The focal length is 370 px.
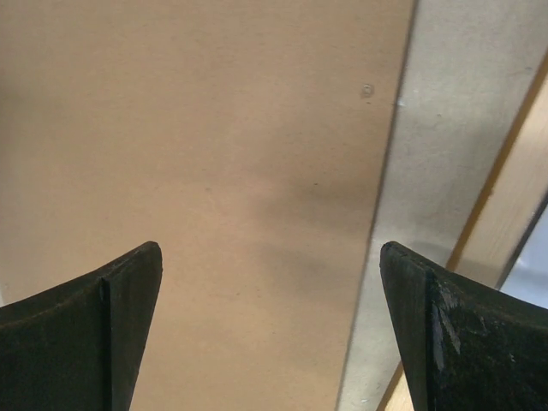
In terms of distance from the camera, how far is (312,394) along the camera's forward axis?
0.708 ft

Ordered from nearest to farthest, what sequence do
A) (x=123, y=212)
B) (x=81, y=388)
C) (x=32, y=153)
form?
(x=81, y=388)
(x=123, y=212)
(x=32, y=153)

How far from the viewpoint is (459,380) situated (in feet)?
0.283

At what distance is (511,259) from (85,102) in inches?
9.38

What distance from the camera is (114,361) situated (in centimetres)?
10.4

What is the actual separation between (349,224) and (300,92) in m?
0.065

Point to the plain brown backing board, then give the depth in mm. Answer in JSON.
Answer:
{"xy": [188, 128], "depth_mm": 197}

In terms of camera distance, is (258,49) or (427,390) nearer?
(427,390)

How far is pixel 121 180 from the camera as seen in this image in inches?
9.04

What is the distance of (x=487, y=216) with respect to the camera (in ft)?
0.486

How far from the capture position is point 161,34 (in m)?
0.188

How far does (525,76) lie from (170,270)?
0.205m

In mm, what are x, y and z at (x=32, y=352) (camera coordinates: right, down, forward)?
(-46, 28, 70)

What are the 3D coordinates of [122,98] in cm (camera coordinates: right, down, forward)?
(-8.5, -6.1, 21.0)

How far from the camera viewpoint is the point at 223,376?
243 mm

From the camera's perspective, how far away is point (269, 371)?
0.738 feet

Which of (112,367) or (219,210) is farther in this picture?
(219,210)

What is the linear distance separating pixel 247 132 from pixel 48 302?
12.1 cm
